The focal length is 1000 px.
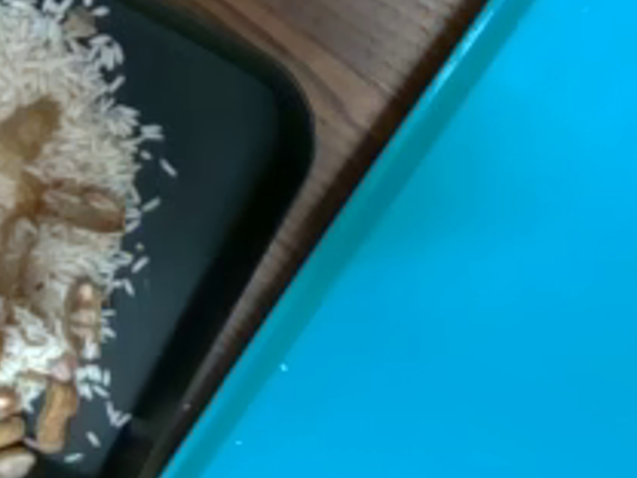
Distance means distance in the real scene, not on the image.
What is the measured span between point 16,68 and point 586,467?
0.227 meters

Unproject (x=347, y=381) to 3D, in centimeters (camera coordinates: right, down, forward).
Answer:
(0.9, 4.8, 33.0)

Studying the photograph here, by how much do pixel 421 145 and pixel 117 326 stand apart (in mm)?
113

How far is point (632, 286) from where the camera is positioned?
32.5cm

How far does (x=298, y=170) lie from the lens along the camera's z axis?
30.6 cm

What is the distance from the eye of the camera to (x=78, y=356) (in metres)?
0.323

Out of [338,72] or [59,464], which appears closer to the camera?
[338,72]

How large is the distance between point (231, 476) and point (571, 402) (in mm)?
118

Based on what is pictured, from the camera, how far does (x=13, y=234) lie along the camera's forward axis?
298 mm

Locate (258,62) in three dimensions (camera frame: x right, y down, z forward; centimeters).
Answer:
(-1.8, -5.2, 30.4)

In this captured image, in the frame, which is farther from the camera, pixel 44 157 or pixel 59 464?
pixel 59 464

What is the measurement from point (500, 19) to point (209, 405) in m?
0.147

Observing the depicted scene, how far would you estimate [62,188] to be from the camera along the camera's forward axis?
30.4 cm

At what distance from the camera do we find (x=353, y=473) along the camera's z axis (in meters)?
0.338

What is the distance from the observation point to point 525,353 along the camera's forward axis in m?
0.329

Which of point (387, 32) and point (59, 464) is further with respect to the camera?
point (59, 464)

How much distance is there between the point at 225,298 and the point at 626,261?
129mm

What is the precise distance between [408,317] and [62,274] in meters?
0.112

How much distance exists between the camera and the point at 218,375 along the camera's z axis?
0.330m

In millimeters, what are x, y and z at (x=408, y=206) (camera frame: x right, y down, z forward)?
(28, -9, 317)

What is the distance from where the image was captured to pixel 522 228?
0.320 metres
